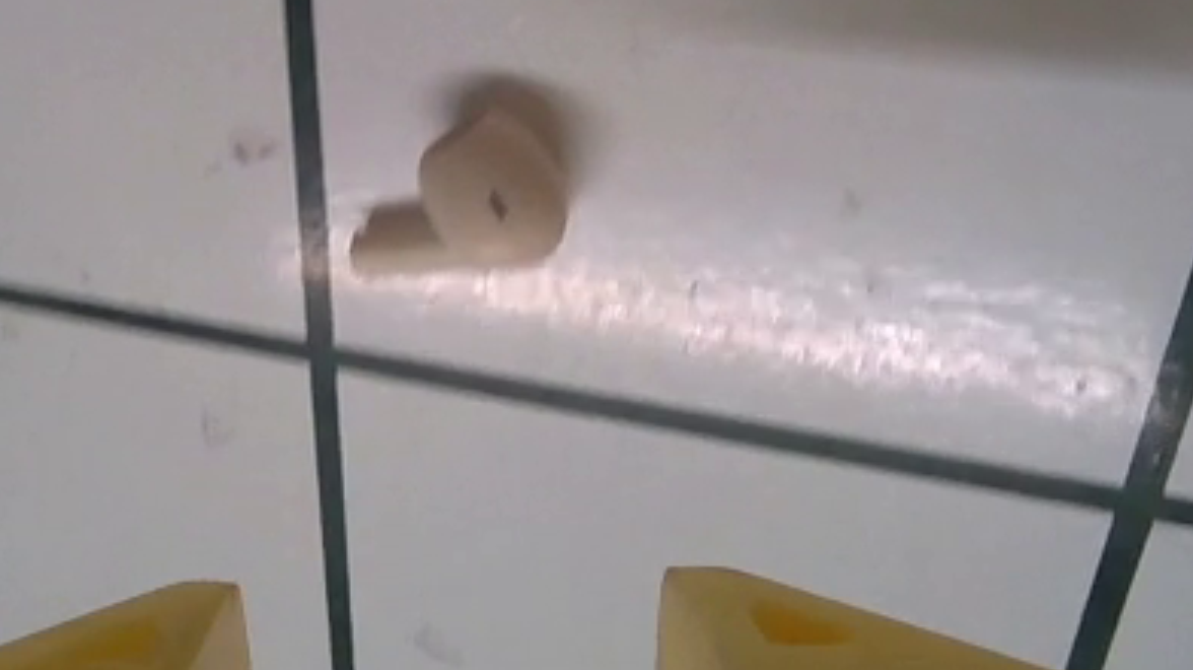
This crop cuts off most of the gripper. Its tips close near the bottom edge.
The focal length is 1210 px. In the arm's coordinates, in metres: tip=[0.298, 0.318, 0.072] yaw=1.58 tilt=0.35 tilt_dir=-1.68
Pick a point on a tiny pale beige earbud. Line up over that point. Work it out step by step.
Tiny pale beige earbud: at (488, 211)
Going straight down, the gripper lands at: (614, 286)
Gap right in the picture ≈ -0.015 m
Gap up in the picture ≈ 0.009 m
Picture right, in the arm's axes = (cos(yaw), sin(yaw)) = (cos(1.58), sin(1.58)) = (-0.009, 1.000)
Picture up, in the arm's axes = (-sin(yaw), cos(yaw)) = (-1.000, -0.009)
Move = gap right × picture right + gap up × picture up = -0.015 × (-0.009, 1.000) + 0.009 × (-1.000, -0.009) = (-0.009, -0.015) m
Goal = tip + move = (0.298, 0.318) + (-0.009, -0.015) = (0.289, 0.303) m
Length of the move = √((-0.009)² + (-0.015)²) = 0.017 m
Lined up before the move (within 0.02 m)? 0.017 < 0.02, so yes
